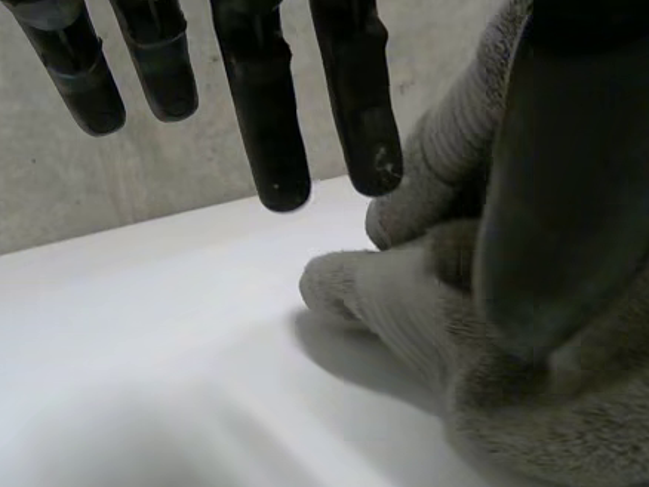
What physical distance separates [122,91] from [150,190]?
111mm

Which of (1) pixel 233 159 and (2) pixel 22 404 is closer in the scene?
(2) pixel 22 404

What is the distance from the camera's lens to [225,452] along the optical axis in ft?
0.908

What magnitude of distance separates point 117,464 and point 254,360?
10.1cm

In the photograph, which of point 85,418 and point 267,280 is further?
point 267,280

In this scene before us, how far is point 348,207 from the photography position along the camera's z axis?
2.161 ft

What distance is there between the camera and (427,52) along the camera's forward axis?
2.775ft

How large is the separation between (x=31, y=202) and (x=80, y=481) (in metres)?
0.423

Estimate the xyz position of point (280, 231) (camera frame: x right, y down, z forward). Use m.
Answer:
(-0.044, -0.011, 0.597)

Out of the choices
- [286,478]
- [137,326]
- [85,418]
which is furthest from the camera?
[137,326]

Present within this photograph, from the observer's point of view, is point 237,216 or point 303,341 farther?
point 237,216

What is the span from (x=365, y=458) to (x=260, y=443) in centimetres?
5.4

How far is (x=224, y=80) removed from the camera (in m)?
0.698

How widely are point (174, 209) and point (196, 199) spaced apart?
3.0cm

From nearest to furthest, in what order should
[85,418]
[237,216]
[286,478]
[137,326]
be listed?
[286,478] < [85,418] < [137,326] < [237,216]

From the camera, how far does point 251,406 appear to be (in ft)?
1.014

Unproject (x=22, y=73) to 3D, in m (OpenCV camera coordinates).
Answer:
(-0.297, -0.167, 0.592)

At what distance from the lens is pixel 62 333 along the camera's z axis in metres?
0.424

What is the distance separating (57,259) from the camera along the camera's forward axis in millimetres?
586

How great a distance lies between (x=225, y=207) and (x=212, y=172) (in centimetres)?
4.7

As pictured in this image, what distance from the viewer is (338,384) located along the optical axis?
1.045 feet

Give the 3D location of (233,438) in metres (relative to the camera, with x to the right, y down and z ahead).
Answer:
(-0.045, 0.098, 0.286)

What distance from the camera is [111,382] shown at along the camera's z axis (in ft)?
1.154
